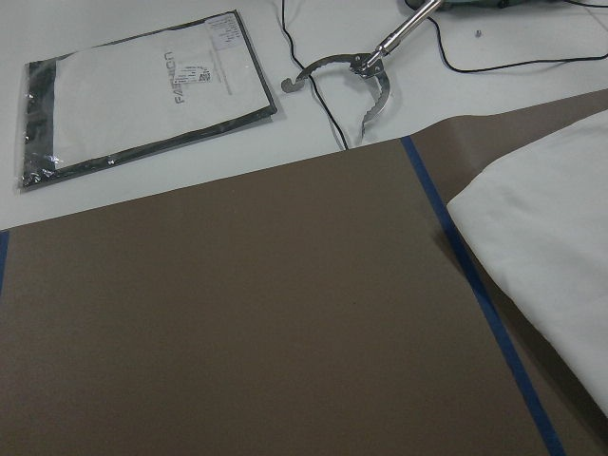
pixel (354, 152) camera depth: 439mm
depth at pixel (593, 313): 331mm
range pixel (533, 222) to pixel (511, 414): 157mm
pixel (533, 222) camera depth: 371mm
pixel (511, 414) depth value: 307mm
pixel (370, 101) depth value: 620mm
spatial distance pixel (263, 374) to pixel (354, 152): 229mm
